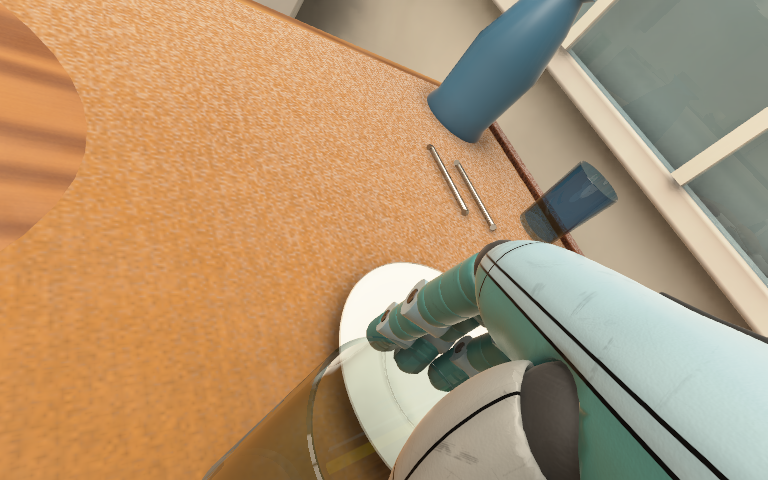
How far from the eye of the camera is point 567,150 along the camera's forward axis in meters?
0.909

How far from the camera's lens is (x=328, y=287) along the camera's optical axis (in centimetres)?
34.9

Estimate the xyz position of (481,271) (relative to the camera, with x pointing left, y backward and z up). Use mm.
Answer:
(-29, -133, -9)

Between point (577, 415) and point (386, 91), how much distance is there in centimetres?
60.3

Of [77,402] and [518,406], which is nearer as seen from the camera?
[518,406]

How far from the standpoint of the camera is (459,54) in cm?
113.8

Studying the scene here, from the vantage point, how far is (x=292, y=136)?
17.20 inches

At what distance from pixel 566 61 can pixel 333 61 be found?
499 millimetres

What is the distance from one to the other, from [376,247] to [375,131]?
0.190 metres

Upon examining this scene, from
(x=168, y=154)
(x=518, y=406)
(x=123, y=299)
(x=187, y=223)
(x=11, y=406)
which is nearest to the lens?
(x=518, y=406)

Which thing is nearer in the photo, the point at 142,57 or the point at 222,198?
the point at 222,198

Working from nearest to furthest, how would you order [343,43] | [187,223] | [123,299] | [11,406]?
[11,406] < [123,299] < [187,223] < [343,43]

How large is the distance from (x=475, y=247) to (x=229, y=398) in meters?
0.338

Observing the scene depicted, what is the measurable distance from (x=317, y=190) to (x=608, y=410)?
36.2 centimetres

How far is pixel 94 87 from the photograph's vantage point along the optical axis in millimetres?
329

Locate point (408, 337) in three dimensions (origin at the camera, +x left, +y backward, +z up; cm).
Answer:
(-1.1, -20.6, -4.5)

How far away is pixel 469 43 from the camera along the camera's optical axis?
1115 millimetres

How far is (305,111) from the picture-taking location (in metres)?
0.477

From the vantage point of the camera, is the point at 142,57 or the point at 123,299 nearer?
the point at 123,299

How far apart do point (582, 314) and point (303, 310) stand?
25.6 centimetres

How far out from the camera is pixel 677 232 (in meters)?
0.697

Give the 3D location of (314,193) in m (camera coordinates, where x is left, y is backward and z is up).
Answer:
(0.063, -0.406, 0.042)

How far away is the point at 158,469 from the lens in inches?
8.49
